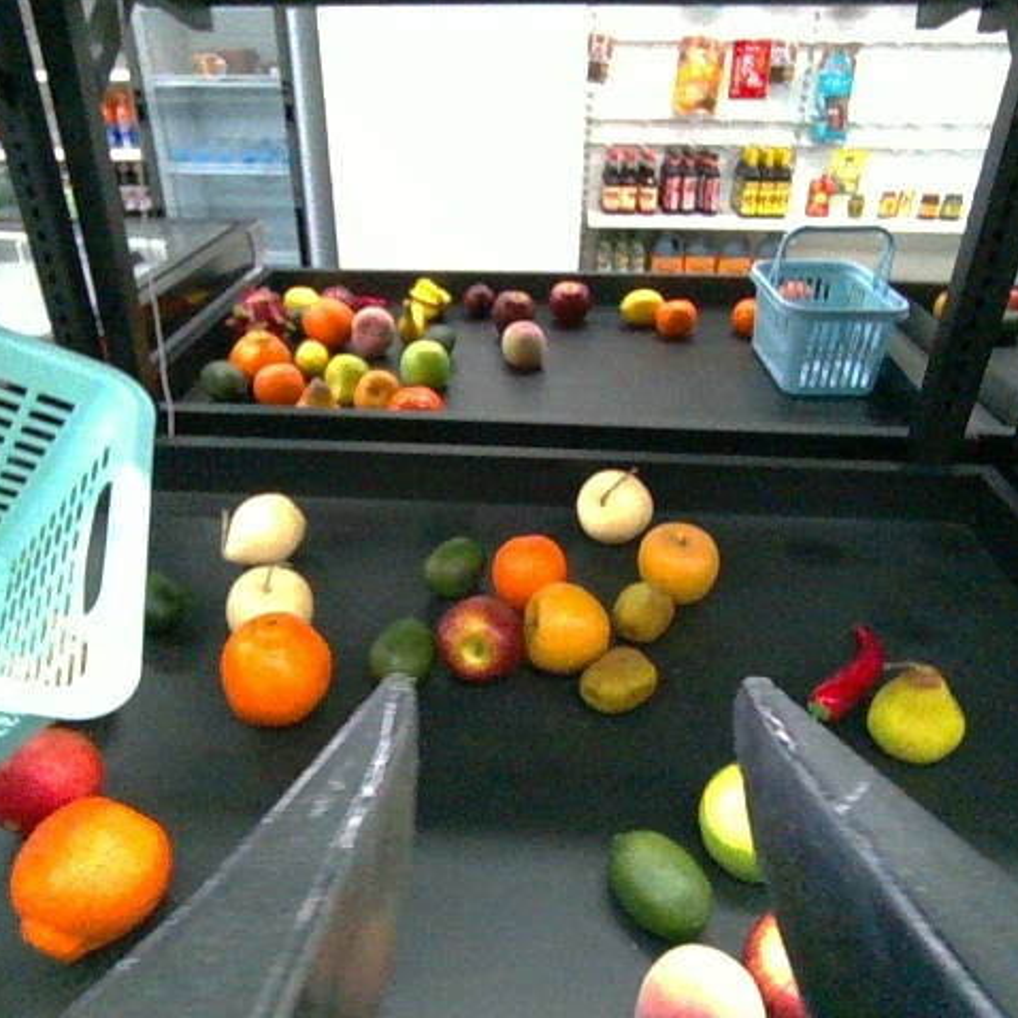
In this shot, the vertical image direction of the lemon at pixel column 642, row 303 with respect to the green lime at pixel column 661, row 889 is up.
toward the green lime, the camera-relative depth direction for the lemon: closer
